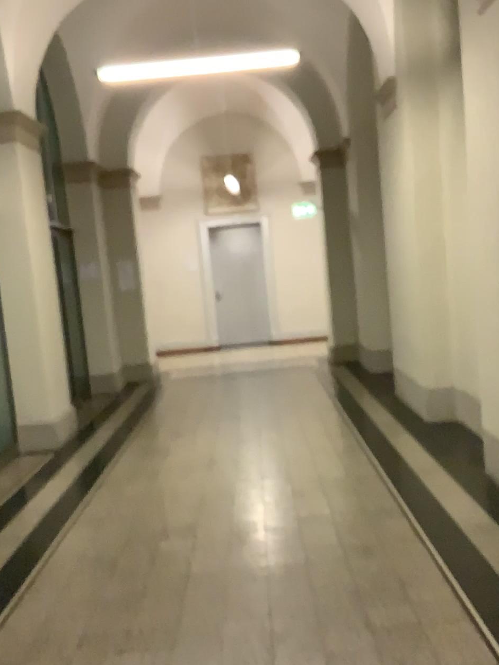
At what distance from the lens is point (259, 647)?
331 cm

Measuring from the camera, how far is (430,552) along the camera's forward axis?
4207 mm

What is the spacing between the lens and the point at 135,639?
3.51 metres

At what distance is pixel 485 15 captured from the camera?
4.77 metres

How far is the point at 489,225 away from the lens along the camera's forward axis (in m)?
4.98

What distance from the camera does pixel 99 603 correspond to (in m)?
3.94

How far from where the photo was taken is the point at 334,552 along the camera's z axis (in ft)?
14.2

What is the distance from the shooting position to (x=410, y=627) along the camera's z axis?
336cm

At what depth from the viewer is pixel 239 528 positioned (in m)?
4.87
